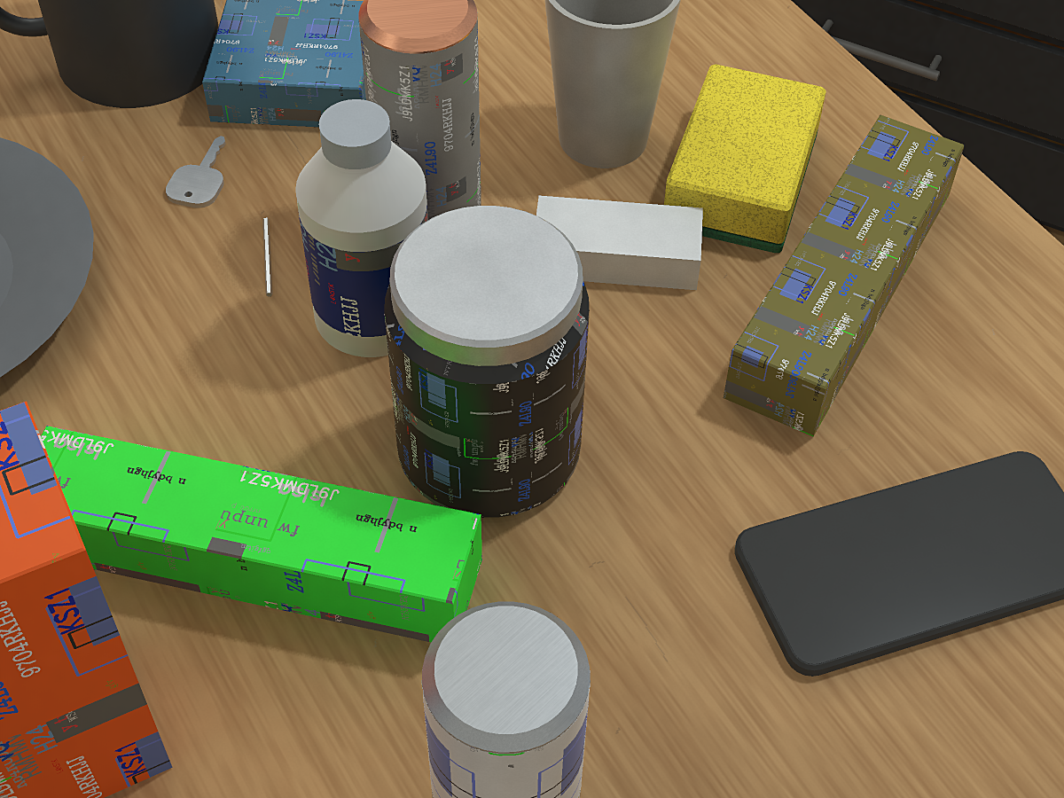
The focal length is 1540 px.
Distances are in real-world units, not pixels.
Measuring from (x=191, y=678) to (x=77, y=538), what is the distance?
163 mm

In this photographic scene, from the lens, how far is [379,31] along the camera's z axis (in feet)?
2.211

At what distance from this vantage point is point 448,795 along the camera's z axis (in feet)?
1.680

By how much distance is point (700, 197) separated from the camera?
30.04 inches

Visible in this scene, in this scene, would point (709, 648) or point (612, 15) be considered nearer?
point (709, 648)

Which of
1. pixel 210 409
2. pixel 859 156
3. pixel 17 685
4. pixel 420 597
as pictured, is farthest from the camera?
pixel 859 156

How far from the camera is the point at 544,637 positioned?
488mm

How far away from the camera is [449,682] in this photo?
0.478 meters

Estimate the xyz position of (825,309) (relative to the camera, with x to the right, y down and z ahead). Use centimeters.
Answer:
(13.5, -4.1, 70.6)

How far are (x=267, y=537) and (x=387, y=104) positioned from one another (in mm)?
209

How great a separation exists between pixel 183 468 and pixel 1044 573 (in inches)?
14.44

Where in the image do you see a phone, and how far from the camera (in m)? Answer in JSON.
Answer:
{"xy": [908, 562], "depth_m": 0.655}

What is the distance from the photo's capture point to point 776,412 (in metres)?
0.706

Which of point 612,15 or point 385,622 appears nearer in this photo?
point 385,622

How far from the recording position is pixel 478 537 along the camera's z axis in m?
0.639

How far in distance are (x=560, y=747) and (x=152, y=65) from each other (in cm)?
49.3

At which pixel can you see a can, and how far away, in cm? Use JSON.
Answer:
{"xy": [428, 89], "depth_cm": 68.8}

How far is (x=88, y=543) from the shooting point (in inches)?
25.17

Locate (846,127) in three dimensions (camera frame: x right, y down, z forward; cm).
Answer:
(17.1, -14.8, 83.7)
